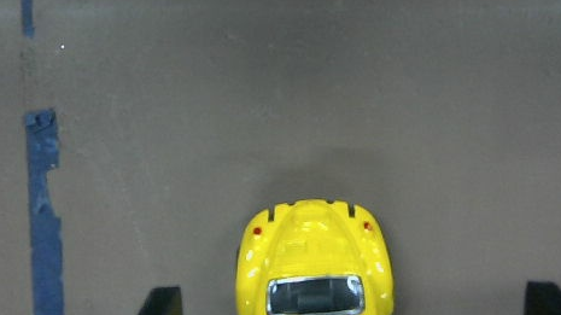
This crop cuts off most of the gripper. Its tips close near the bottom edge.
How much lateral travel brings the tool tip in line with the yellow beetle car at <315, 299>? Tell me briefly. Probably 0.4 inches to the left.
